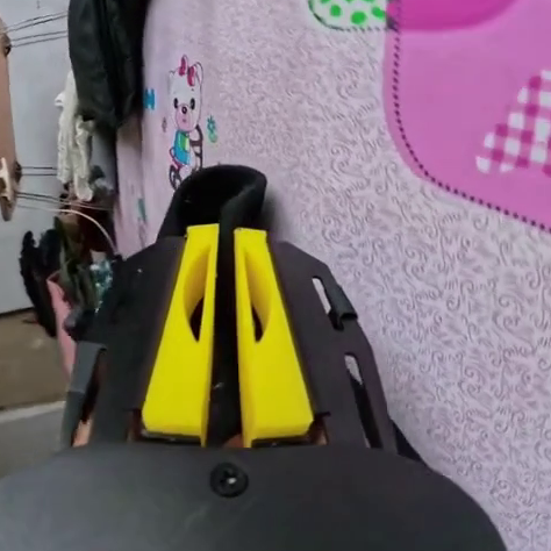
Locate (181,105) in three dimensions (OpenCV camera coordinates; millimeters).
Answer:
(-101, -187, 318)

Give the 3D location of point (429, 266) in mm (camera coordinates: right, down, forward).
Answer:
(69, -2, 140)

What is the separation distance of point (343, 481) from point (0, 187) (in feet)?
3.380

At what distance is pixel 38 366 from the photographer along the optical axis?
1879mm

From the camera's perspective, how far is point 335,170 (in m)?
0.170

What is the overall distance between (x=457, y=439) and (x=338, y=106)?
178 mm

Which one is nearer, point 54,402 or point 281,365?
point 281,365

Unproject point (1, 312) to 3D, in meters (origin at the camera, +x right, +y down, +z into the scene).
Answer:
(-1.611, 0.282, 1.514)

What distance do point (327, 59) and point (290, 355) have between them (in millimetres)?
151

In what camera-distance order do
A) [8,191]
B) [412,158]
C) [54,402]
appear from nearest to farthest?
1. [412,158]
2. [8,191]
3. [54,402]

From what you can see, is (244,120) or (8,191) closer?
(244,120)

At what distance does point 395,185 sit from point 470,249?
44 millimetres

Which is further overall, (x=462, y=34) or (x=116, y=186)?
(x=116, y=186)

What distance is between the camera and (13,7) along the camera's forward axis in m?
0.780

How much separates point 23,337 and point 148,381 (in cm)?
232.0

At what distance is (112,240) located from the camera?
0.987 meters

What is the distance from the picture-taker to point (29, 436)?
2.003 m

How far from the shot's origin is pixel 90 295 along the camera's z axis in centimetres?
77.5

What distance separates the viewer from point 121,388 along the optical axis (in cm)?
6.3

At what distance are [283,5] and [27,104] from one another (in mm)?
1538

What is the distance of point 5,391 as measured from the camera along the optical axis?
1.805 meters

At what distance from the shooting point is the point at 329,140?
0.545 ft

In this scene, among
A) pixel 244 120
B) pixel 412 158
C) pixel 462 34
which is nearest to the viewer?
pixel 462 34
